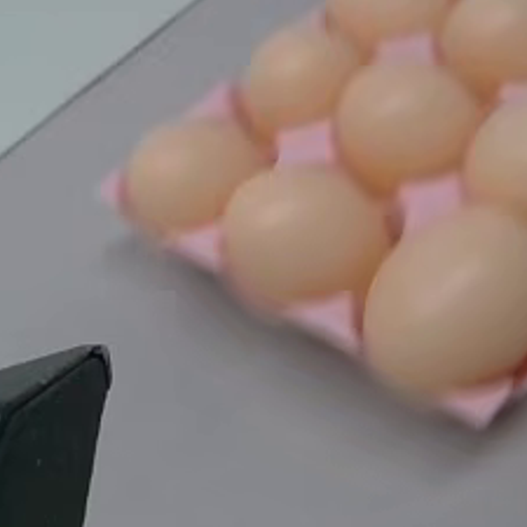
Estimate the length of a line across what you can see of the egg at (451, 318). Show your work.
Real size ≈ 4.7 cm
Opposite edges: (415, 391), (505, 211)
Apparent size = √((505 - 415)² + (391 - 211)²) = 201 px
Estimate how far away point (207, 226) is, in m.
0.238
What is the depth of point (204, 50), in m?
0.349
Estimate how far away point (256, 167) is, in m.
0.249
